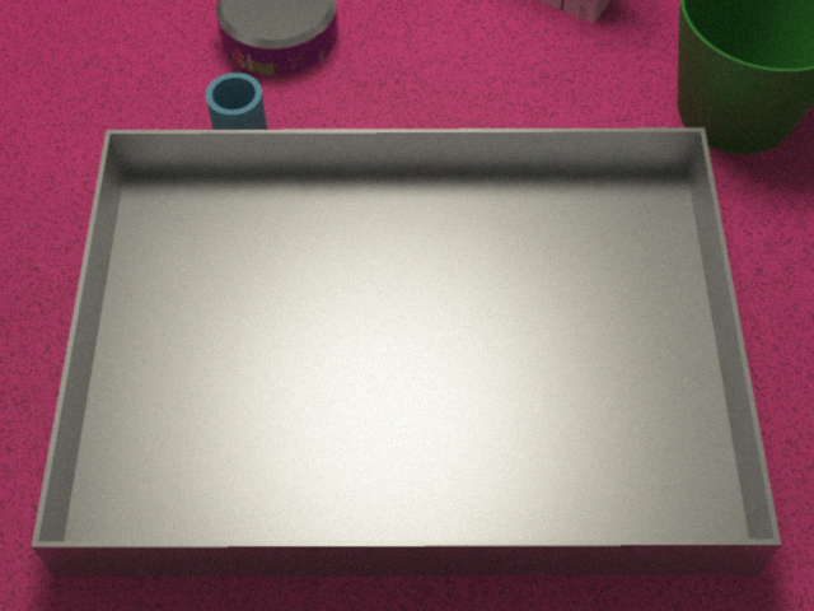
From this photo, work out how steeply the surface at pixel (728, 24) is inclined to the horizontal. About 80 deg.
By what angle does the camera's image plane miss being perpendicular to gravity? About 33 deg.
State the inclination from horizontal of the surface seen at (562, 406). About 0 deg.
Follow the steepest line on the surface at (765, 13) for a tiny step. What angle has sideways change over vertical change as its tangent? About 10 deg.
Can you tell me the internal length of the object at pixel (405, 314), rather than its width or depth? About 376 mm.
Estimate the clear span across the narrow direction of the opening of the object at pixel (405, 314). About 273 mm.
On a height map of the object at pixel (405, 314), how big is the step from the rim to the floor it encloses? About 42 mm.
